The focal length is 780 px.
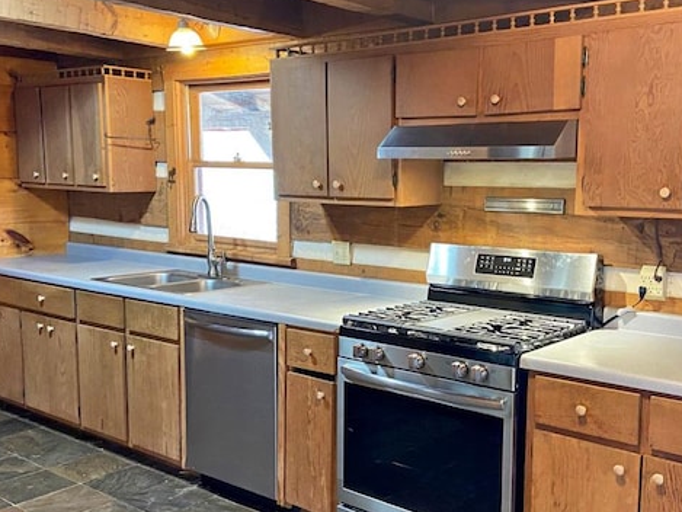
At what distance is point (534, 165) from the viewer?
2.98 meters

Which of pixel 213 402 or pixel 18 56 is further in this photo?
pixel 18 56

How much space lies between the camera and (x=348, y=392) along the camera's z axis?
282 centimetres

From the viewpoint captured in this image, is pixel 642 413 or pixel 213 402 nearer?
pixel 642 413

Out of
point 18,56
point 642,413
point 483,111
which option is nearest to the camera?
point 642,413

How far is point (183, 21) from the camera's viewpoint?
3807 mm

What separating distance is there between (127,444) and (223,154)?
1570mm

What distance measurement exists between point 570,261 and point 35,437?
118 inches

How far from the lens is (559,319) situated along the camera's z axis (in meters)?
2.80

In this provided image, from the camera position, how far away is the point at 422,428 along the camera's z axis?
2.60 metres

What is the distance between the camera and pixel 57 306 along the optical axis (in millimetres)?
4105

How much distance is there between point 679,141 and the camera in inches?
91.9

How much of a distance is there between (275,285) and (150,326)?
62cm

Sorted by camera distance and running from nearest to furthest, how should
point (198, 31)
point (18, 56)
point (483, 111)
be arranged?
point (483, 111)
point (198, 31)
point (18, 56)

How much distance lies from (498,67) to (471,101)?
15 cm

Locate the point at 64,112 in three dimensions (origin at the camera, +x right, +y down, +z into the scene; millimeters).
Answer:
(-1588, -823, 4620)

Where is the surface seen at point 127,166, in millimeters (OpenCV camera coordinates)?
(-1196, -500, 4471)

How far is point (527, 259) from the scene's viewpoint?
2.94 m

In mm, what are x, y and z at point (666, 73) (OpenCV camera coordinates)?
(989, -554, 2341)

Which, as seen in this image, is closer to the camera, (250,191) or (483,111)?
(483,111)

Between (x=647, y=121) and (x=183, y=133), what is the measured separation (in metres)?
2.73

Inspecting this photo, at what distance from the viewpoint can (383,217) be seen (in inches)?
138

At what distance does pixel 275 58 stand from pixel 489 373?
1819mm
